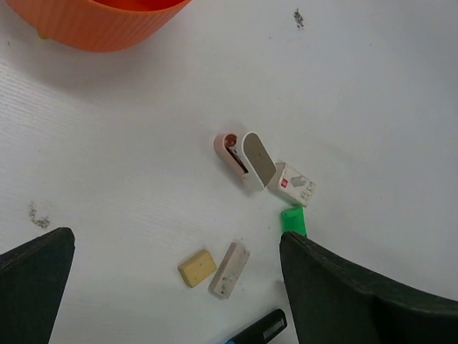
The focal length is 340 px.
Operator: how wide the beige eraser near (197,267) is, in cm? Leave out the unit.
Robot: 3.4
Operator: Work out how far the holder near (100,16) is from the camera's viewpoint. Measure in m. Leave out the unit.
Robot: 0.197
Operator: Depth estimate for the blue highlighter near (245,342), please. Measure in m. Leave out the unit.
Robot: 0.347
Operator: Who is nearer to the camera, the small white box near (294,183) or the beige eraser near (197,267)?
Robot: beige eraser
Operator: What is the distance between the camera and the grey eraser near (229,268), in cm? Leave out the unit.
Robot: 33.9
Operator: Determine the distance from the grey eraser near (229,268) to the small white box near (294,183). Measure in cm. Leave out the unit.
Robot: 12.0
